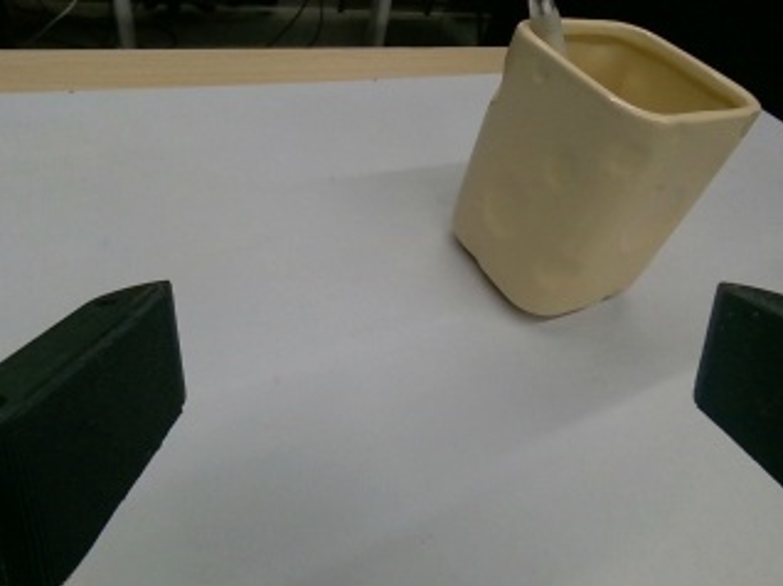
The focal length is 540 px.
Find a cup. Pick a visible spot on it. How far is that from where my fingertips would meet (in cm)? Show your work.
Where the fingertips would meet: pixel (451, 305), depth ≈ 11.2 cm
Cup: pixel (616, 126), depth ≈ 18.7 cm
Forward = object depth - fingertip depth = 18.7 - 11.2 = 7.5 cm
Right of the fingertips ≈ 6.5 cm
Down from the fingertips ≈ -6.1 cm
Total distance = √(forward² + right² + down²) = √(7.5² + 6.5² + (-6.1)²) = 11.6 cm
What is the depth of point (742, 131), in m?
0.21
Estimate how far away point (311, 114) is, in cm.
34.8
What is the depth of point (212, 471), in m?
0.18
